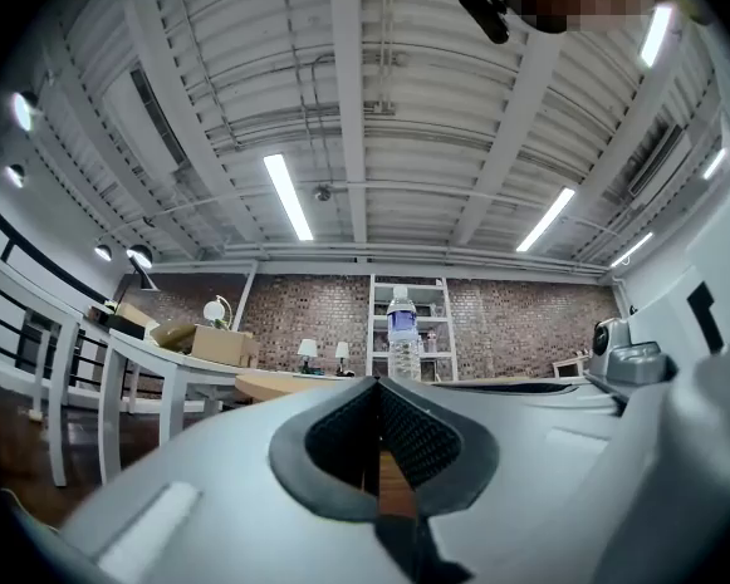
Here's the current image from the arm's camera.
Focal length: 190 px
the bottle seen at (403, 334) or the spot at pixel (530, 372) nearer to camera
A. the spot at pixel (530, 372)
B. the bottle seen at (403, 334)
B
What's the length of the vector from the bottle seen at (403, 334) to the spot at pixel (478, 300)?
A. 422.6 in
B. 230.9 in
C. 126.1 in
C
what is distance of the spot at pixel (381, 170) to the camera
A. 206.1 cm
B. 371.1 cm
A
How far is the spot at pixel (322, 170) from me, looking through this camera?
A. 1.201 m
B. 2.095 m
B
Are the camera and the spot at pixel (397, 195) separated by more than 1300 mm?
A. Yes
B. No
A
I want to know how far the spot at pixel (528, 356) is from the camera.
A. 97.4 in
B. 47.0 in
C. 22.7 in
A
